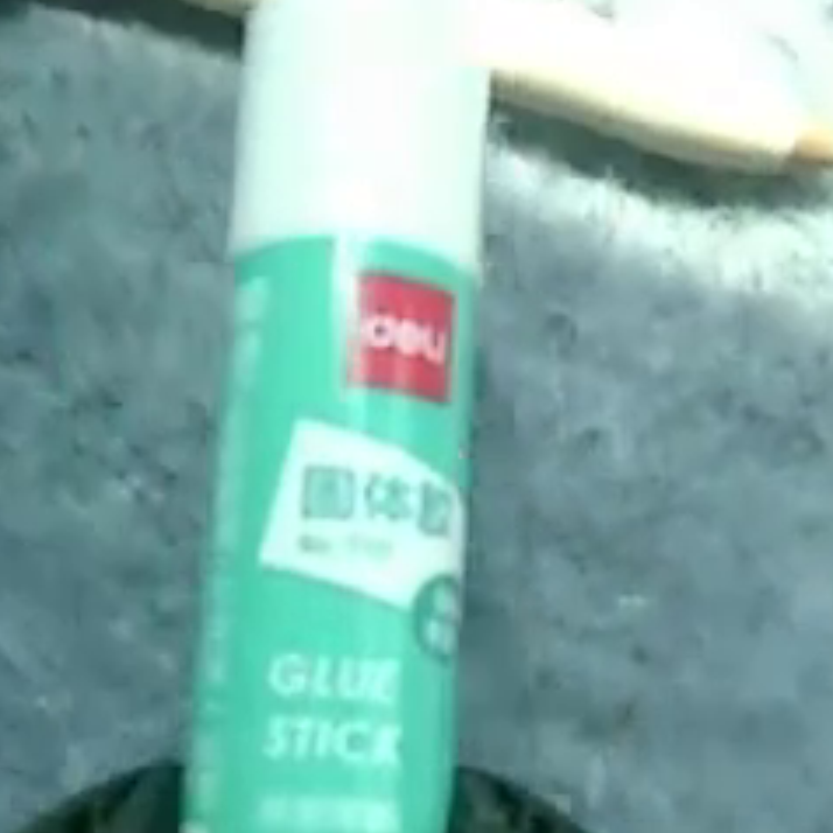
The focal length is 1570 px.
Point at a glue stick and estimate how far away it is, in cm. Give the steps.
Pixel: (341, 621)
Edges: (215, 516), (467, 529)
Size in pixels = √((467 - 215)² + (529 - 516)²) = 252 px
Physical size ≈ 2.0 cm
Distance from the camera = focal length × physical size / size in pixels = 1570 × 2.0 / 252 = 12.5 cm
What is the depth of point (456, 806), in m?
0.124
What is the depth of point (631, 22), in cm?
16.4
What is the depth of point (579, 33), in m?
0.159
